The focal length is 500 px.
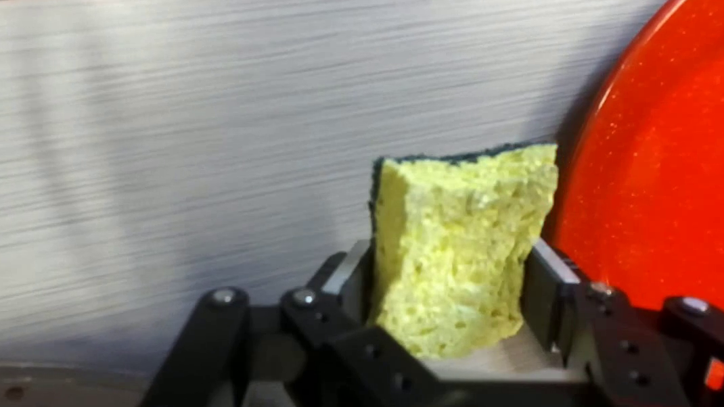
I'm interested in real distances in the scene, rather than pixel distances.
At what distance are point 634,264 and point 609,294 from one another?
146 millimetres

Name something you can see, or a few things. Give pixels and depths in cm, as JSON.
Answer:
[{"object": "flat grey bench", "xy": [183, 130], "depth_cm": 17.8}, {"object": "sponge", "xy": [465, 253], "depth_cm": 14.2}]

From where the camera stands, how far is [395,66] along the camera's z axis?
195 millimetres

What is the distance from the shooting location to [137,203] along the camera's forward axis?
18.0 centimetres

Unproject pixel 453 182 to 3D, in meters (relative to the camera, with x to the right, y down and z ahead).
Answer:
(0.024, -0.006, 0.133)

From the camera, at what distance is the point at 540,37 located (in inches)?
8.24

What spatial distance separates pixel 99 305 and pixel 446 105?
0.515 ft

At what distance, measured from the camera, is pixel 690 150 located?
24.4 cm

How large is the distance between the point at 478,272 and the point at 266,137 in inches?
3.67

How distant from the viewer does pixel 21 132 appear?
16.4 centimetres

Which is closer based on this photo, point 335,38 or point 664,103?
point 335,38

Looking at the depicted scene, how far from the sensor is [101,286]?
18.4cm

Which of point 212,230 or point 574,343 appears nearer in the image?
point 574,343

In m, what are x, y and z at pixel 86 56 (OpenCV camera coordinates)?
(-0.092, -0.049, 0.164)

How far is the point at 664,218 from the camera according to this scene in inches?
9.88

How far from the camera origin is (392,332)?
101mm

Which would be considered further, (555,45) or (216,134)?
(555,45)
